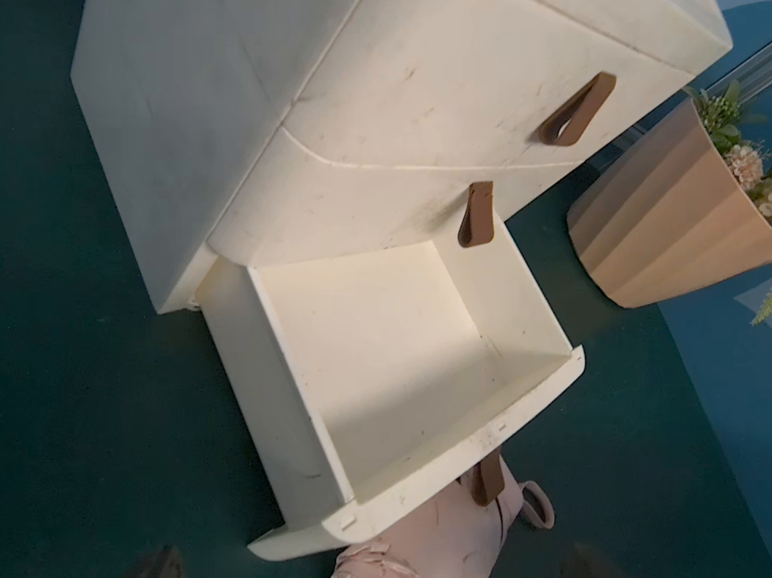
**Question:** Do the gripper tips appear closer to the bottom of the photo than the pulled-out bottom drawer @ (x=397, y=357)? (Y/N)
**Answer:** Y.

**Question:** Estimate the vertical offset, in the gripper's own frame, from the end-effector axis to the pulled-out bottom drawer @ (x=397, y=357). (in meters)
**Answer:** It's 0.119 m down in the gripper's frame.

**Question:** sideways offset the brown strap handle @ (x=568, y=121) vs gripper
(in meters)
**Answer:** Around 0.091 m to the right.

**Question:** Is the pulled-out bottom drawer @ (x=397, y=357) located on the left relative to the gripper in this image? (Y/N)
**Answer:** N

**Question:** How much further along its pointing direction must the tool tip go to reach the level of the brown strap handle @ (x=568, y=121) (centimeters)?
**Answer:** Around 17.0 cm forward.

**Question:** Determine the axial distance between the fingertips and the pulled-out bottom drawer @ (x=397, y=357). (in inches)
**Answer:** The pulled-out bottom drawer @ (x=397, y=357): 8.6 in.

